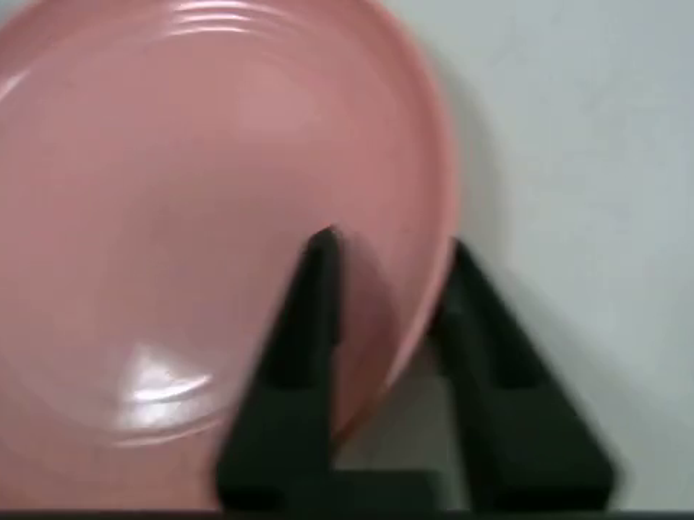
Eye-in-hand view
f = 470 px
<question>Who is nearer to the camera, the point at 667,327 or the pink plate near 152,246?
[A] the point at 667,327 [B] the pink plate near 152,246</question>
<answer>[A]</answer>
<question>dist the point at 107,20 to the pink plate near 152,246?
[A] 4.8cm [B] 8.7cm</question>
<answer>[B]</answer>
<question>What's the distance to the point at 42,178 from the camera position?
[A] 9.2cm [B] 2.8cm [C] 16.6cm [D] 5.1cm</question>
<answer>[C]</answer>
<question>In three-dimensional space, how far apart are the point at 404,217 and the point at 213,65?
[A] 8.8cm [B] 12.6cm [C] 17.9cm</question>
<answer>[A]</answer>
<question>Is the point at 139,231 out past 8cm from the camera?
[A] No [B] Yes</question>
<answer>[B]</answer>
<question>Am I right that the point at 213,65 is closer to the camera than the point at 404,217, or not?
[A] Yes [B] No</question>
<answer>[B]</answer>
